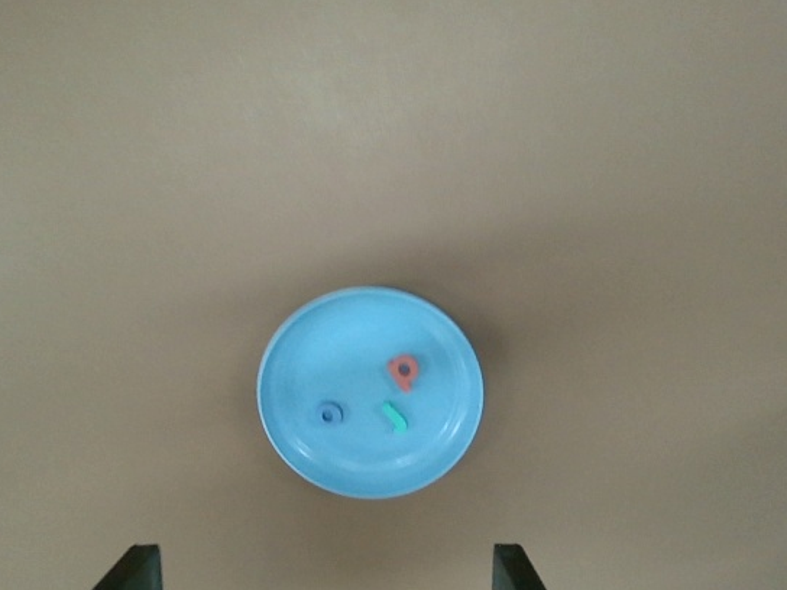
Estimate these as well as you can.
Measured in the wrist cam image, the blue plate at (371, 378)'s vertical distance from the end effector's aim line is 0.2 cm up.
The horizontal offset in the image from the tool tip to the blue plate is 1.5 cm to the right.
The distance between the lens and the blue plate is 50.5 cm.
